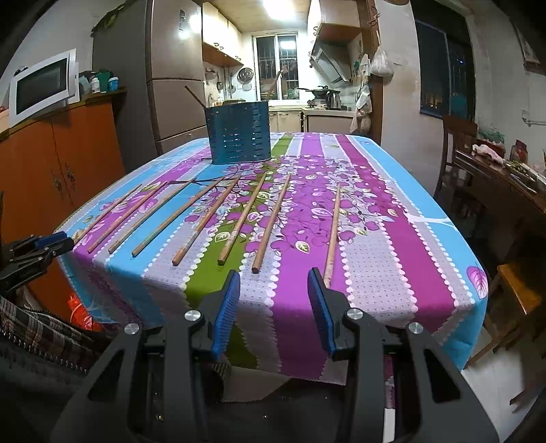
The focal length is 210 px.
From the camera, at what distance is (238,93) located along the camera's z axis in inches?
122.72

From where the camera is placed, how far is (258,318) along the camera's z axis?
0.164 m

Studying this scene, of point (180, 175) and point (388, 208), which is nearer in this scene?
point (388, 208)

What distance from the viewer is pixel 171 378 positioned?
0.045 meters

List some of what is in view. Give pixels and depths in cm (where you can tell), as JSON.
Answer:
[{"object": "microwave", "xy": [43, 85]}, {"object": "wooden chair", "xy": [459, 143]}, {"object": "blue perforated utensil holder", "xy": [238, 133], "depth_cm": 43.3}, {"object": "striped floral tablecloth", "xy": [382, 239], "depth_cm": 21.6}]

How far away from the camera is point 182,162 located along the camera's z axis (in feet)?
1.769

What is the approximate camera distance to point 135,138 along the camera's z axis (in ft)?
3.089

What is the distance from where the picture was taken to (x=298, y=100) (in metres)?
3.187

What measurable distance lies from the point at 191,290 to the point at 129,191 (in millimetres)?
376

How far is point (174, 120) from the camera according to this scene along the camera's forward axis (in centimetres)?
100.2

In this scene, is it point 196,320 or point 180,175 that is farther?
point 180,175

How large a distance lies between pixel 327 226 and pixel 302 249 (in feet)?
0.173

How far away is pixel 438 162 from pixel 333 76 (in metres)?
1.709

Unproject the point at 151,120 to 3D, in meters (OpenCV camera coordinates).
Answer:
(-0.660, -0.566, 0.876)

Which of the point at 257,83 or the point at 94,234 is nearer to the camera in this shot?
the point at 94,234

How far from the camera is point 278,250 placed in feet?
0.698

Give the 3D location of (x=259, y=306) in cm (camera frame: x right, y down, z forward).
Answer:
(-1.2, 6.5, 15.9)

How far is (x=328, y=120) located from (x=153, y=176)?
161.7 cm
